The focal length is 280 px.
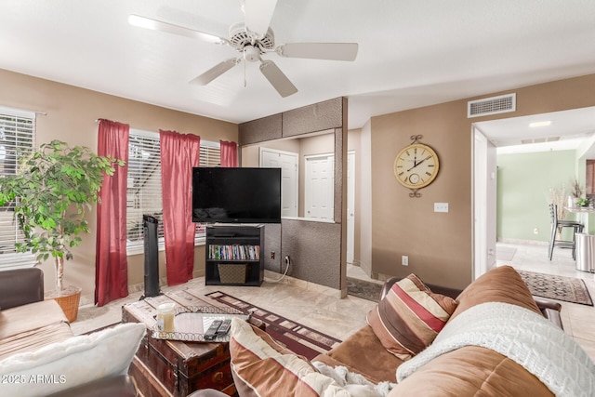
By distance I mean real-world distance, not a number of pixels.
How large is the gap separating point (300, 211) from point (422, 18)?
4.29m

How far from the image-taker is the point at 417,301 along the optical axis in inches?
60.6

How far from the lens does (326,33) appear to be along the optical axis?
208 centimetres

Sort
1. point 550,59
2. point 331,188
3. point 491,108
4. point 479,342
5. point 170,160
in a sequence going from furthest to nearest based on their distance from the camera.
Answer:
point 331,188 > point 170,160 > point 491,108 > point 550,59 > point 479,342

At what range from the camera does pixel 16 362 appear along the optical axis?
2.54ft

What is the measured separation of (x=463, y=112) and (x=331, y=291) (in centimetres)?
281

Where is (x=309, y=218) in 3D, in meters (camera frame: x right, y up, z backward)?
(0.17, -0.29, -3.97)

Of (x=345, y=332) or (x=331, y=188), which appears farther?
(x=331, y=188)

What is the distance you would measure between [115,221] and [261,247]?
6.11 ft

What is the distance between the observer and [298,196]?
5.84 m

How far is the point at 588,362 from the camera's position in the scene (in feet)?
2.49

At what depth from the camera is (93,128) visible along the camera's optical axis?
3326mm

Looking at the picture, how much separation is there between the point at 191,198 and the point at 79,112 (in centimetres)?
164

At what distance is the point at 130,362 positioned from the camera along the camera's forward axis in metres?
1.03

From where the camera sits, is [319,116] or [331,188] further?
[331,188]

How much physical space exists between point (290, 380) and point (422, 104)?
3863 millimetres

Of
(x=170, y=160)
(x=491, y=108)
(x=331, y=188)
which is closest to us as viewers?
(x=491, y=108)

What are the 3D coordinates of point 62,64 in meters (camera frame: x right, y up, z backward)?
(-2.24, 1.28, -2.66)

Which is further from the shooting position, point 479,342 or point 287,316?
point 287,316

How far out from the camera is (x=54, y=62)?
2.62 metres

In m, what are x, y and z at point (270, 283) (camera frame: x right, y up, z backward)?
(-0.41, -1.25, -4.13)

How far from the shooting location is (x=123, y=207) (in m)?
3.48

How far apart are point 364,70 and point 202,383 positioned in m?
2.80
